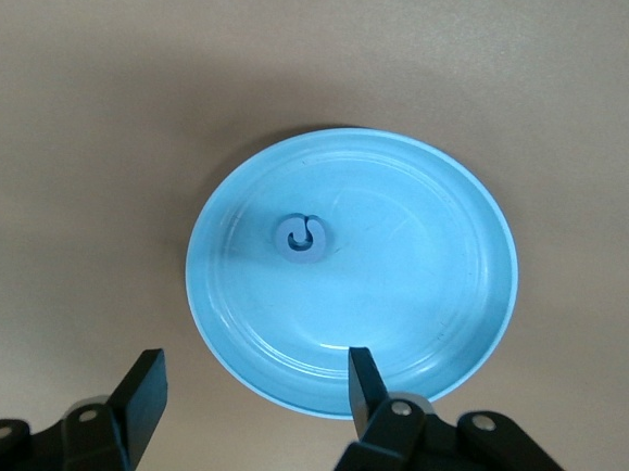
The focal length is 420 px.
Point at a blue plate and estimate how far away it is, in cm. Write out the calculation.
Position in the image: (344, 238)
Edges: (190, 303), (512, 237)
Size in pixels = √((512 − 190)² + (303 − 237)²) = 329 px
Real size ≈ 19.3 cm
Distance = focal length × real size / size in pixels = 420 × 19.3 / 329 = 24.6 cm
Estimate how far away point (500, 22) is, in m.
0.219
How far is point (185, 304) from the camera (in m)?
0.296
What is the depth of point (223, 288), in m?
0.275
